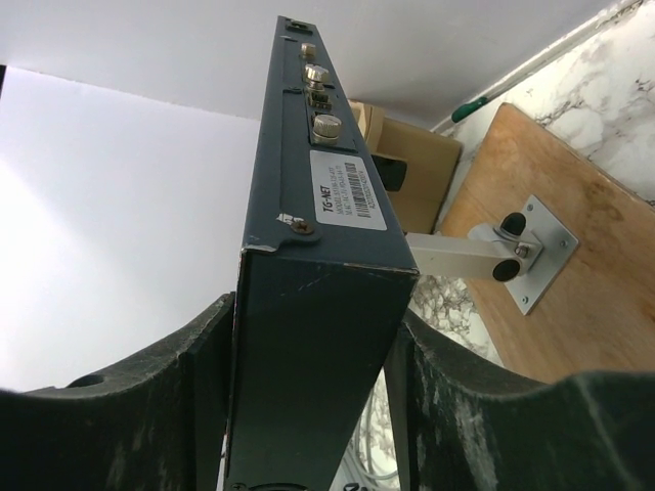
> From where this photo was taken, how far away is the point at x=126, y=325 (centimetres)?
91.8 cm
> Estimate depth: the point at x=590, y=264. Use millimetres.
363 mm
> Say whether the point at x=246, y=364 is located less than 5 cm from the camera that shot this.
no
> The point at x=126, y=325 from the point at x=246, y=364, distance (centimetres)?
93.6 cm
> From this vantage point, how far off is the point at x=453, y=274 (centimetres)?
39.3 cm
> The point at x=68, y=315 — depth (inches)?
35.1 in
